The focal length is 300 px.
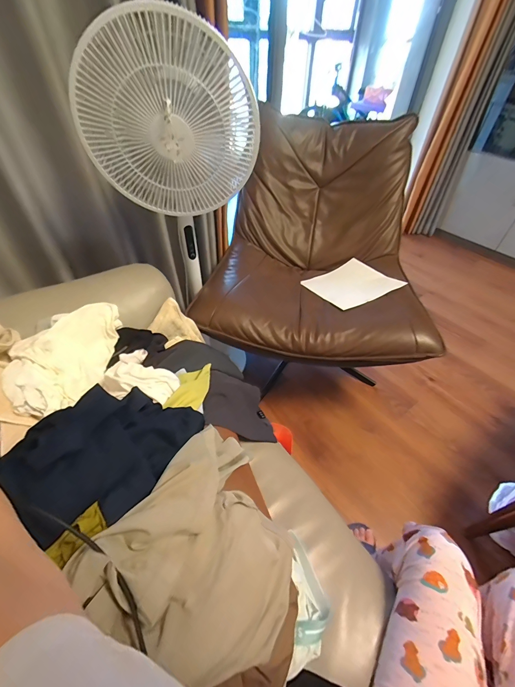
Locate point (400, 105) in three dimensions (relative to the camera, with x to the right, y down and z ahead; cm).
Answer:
(99.8, -165.9, 205.2)

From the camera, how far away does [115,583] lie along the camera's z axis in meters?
0.31

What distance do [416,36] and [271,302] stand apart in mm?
2078

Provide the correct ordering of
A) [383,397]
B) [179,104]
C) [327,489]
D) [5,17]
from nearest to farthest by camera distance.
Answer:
[179,104] < [5,17] < [327,489] < [383,397]

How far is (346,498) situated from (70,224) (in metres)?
1.24

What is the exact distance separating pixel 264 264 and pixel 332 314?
0.39 meters

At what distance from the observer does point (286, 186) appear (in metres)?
1.19

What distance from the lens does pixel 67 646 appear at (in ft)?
0.48

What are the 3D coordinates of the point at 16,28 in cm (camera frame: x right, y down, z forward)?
(-51.1, -66.8, 62.5)

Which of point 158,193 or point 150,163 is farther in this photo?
point 158,193

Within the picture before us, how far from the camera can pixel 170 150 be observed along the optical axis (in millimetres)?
580

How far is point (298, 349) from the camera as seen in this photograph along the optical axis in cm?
88.3

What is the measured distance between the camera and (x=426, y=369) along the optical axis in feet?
4.57

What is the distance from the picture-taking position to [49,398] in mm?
509

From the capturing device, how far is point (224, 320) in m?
0.88

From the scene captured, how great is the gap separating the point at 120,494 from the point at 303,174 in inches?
48.02

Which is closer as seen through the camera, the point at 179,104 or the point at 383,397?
the point at 179,104

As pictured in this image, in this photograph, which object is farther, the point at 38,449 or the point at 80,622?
the point at 38,449

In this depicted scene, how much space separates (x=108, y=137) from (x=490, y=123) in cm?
237.5

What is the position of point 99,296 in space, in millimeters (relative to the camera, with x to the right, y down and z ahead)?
(-368, -110, 688)

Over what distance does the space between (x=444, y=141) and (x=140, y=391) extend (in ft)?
8.21

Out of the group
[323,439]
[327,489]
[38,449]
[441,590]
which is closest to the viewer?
[38,449]

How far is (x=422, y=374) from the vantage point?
137.5 centimetres
